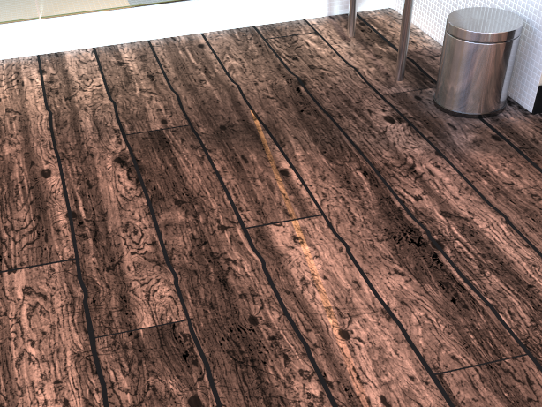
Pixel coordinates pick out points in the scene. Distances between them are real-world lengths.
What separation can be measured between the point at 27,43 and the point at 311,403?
1962mm

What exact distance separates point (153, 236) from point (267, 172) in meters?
0.42

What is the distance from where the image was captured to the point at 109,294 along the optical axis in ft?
5.81

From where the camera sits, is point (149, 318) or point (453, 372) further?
point (149, 318)

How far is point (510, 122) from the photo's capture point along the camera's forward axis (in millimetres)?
2444

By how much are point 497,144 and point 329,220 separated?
63 cm

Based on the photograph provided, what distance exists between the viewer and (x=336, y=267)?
1856 mm

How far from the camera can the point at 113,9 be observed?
297 centimetres

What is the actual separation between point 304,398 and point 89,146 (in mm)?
1161

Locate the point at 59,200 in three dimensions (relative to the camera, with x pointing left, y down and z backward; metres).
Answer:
(0.57, -0.01, -2.09)

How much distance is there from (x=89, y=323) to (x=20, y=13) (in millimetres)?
1595

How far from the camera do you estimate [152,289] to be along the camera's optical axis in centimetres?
179

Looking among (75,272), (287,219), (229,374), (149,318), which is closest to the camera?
(229,374)

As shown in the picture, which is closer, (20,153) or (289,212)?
(289,212)

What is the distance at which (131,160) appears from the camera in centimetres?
227

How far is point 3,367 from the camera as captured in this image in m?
1.58

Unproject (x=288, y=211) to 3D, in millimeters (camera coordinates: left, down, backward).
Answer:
(-44, 21, -2046)

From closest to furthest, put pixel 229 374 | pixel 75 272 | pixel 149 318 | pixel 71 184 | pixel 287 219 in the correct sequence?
pixel 229 374
pixel 149 318
pixel 75 272
pixel 287 219
pixel 71 184

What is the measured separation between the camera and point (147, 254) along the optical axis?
1894mm

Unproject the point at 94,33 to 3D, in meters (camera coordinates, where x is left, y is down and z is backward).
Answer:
(0.67, -0.65, -2.95)

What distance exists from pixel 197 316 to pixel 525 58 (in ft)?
4.55

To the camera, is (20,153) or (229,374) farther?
(20,153)

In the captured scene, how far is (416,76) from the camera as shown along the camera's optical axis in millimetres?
2727
